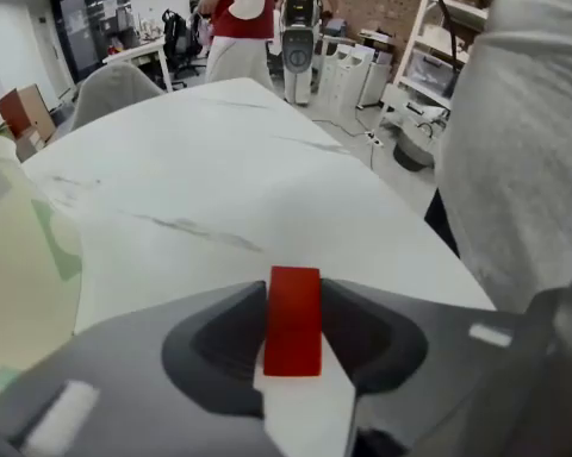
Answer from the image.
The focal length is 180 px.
How far into the scene is point 331,77, counting from the camera?
=> 5.2ft.
Tell me if point 167,258 is beyond 0.87ft from the camera. Write 1 for yes and 0 for no.
=> 0
Which one is closer to the lens, point 408,92 or point 185,79, in this image?
=> Point 408,92.
Estimate the true distance between point 167,258 and point 201,175.
=> 0.3ft.
